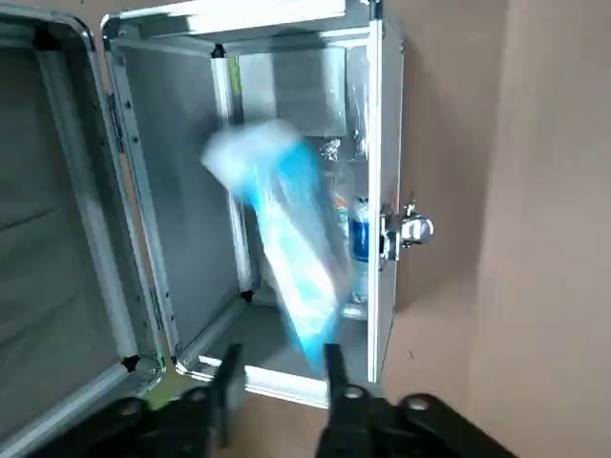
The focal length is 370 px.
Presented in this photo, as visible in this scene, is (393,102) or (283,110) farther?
(283,110)

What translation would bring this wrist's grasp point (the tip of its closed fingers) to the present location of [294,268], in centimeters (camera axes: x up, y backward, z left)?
(2.9, -9.7, 0.0)

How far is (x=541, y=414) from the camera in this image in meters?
0.33

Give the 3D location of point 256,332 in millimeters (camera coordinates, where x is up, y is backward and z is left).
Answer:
(-90, -327, 45)

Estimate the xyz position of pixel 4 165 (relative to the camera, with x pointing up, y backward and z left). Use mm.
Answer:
(36, -204, 168)

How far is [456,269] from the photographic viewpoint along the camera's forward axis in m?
0.31

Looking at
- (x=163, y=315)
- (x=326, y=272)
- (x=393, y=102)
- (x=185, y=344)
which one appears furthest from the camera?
(x=185, y=344)

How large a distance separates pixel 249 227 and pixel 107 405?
0.18 m

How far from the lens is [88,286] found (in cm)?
25.8

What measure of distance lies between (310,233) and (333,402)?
152mm

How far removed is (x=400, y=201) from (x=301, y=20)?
167 millimetres

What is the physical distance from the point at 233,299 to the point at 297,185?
0.532 ft

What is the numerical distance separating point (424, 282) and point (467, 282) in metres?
0.04

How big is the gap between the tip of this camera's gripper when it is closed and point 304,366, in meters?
0.13

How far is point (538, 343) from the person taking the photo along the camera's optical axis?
0.31m

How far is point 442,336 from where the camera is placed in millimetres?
337

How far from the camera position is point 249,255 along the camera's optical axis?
368 mm

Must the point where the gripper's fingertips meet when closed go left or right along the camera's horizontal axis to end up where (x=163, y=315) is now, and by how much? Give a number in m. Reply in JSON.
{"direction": "left", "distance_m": 0.098}

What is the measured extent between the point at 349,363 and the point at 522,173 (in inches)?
7.49

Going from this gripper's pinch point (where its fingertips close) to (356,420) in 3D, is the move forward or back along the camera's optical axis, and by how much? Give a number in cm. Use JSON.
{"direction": "back", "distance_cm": 6.4}

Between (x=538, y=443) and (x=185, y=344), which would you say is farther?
(x=538, y=443)

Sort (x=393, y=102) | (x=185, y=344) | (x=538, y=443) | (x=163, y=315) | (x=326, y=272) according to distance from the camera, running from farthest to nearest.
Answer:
(x=538, y=443) > (x=185, y=344) > (x=163, y=315) > (x=326, y=272) > (x=393, y=102)

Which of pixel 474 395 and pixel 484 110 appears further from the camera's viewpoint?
pixel 474 395

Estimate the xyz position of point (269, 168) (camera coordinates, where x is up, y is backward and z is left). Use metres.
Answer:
(0.043, -0.255, 0.026)

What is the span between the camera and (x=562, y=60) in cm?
24.0

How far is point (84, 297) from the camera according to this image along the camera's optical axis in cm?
25.6

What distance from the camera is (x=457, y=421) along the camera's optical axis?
9.4 cm
